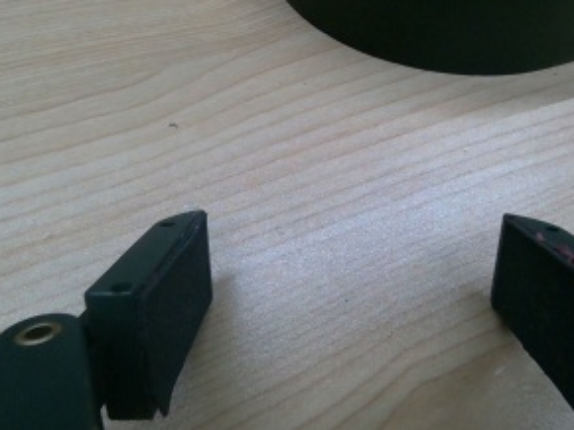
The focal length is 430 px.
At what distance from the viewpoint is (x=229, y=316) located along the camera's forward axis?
0.108 m

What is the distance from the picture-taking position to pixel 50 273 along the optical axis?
0.115m

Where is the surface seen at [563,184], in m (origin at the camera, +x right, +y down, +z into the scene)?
(0.083, -0.009, 0.123)

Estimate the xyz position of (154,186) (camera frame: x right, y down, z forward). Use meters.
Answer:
(-0.038, -0.008, 0.127)

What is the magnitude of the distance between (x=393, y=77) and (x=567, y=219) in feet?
0.234

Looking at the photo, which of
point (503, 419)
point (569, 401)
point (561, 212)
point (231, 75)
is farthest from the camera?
point (231, 75)

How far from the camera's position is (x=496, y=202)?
0.121 m

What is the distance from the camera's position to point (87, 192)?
0.127 m

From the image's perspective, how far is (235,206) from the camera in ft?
0.404

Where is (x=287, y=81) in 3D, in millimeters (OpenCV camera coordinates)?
(0, -45, 146)

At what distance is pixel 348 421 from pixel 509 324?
0.044 m

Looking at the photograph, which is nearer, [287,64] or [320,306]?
[320,306]

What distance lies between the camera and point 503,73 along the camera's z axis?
0.476 feet

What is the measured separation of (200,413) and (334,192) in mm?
67

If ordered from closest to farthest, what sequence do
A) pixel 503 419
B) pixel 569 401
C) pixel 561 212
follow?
pixel 569 401 < pixel 503 419 < pixel 561 212

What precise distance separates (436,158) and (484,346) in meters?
0.057

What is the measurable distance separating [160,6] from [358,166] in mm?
103

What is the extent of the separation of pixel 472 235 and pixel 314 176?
4.8 centimetres

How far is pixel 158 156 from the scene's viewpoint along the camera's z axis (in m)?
0.132

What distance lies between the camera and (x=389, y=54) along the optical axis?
0.147 m

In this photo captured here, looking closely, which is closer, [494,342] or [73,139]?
[494,342]

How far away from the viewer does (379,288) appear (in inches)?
4.33

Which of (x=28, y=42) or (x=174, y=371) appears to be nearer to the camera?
(x=174, y=371)
